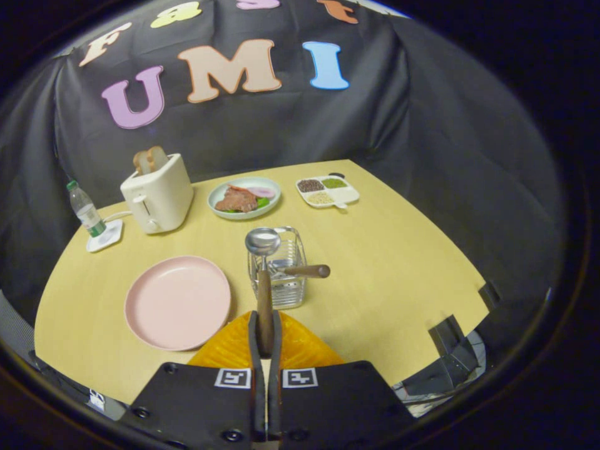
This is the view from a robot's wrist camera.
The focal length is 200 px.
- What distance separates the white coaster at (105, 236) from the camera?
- 40.8 centimeters
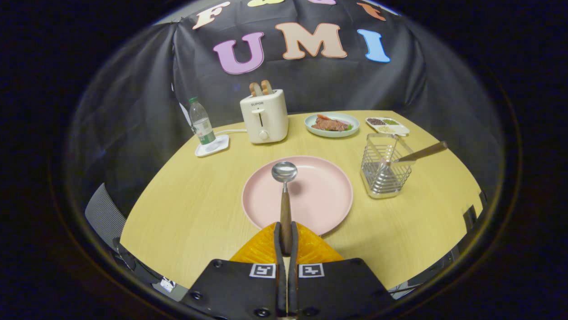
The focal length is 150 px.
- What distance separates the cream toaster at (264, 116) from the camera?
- 42.2 centimeters
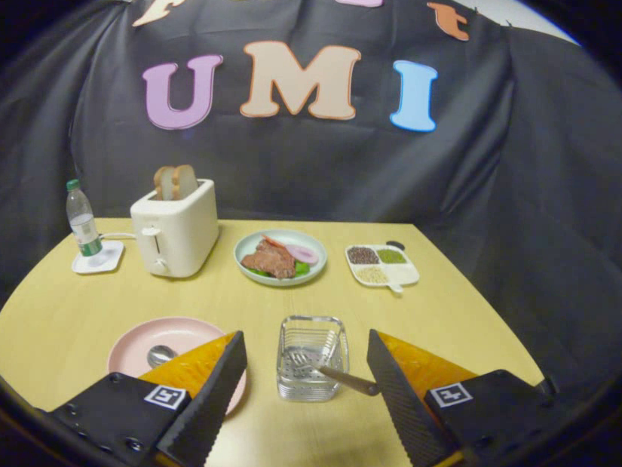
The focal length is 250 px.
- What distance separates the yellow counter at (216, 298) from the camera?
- 42.2 centimeters
